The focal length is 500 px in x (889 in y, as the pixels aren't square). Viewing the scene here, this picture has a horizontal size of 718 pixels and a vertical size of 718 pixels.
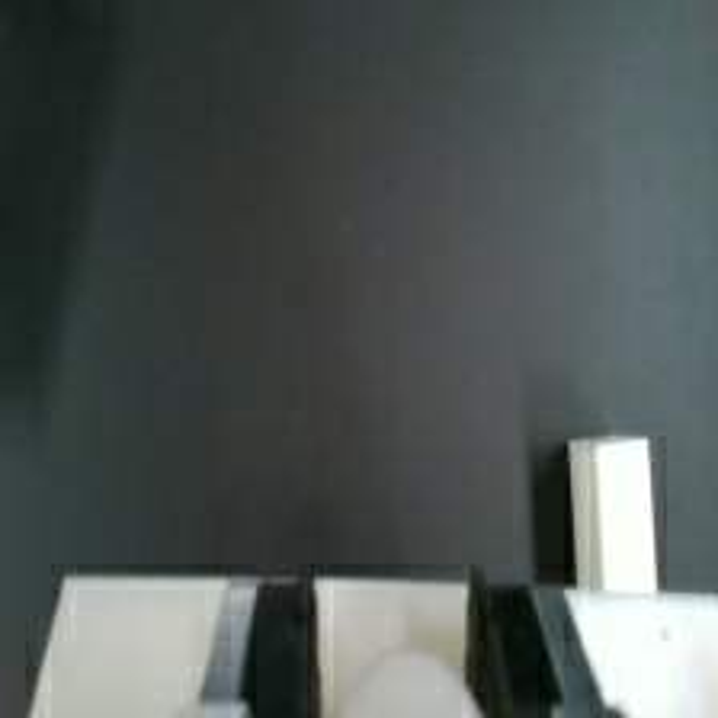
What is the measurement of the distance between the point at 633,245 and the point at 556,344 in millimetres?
43

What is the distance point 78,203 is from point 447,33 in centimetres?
18.1

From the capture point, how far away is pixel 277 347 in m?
0.236

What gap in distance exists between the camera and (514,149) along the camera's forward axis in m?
0.235

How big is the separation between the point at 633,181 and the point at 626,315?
35 millimetres

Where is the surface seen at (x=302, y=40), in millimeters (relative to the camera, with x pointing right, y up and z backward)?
(-29, 84, -242)

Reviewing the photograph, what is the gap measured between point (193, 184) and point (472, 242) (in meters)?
0.132

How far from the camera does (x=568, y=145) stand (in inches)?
9.23

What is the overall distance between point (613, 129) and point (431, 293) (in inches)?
3.69

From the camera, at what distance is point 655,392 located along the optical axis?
0.228 m

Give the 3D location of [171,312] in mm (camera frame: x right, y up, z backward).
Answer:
(-91, 11, -239)

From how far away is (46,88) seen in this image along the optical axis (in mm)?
246

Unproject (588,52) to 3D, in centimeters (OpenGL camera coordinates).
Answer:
(10.4, 7.8, -23.6)

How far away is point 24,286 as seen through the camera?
0.797 feet

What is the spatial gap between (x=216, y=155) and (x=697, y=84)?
0.224m

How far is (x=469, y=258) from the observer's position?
9.22 inches

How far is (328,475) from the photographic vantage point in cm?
23.3

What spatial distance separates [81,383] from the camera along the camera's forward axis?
0.788ft
